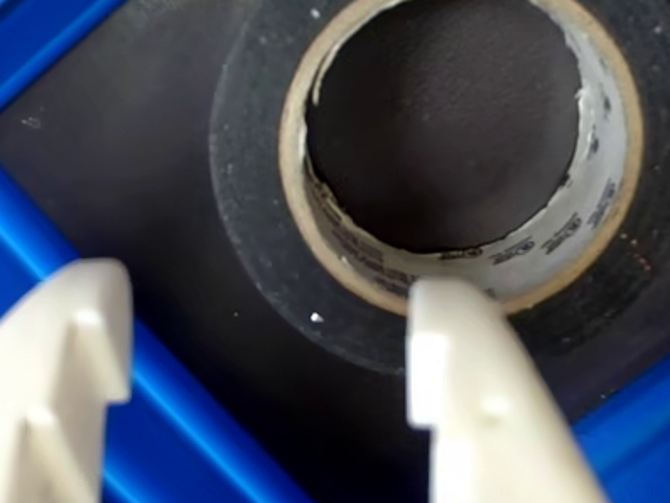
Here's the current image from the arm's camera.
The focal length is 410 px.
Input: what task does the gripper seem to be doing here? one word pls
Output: Grasping
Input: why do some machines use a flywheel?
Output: A flywheel stores rotational energy and smooths out changes in speed.
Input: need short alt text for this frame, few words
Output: Pale gripper jaws over a black tape roll
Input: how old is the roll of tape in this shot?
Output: Can't tell its age from a photo.
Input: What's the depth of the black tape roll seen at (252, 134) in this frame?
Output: Approximately 10.8 cm.
